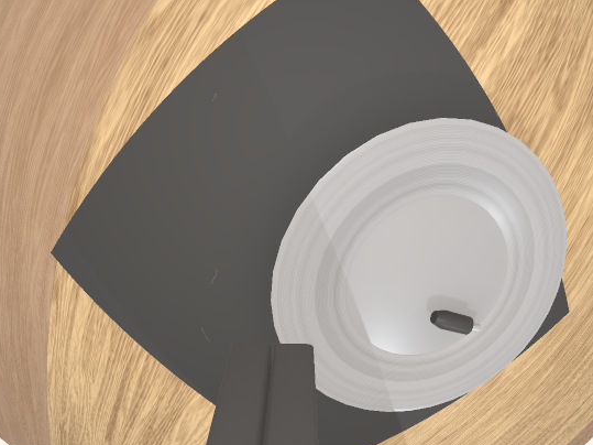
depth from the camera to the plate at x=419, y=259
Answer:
Somewhere near 16.8 cm.
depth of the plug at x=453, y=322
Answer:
Somewhere near 16.7 cm.
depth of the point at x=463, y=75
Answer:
Somewhere near 14.1 cm.
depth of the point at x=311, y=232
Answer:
Somewhere near 15.0 cm.
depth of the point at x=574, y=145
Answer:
Somewhere near 14.9 cm.
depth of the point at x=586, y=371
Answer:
Somewhere near 21.4 cm.
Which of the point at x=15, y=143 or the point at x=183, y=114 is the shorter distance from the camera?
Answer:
It looks like the point at x=183, y=114 is nearer.
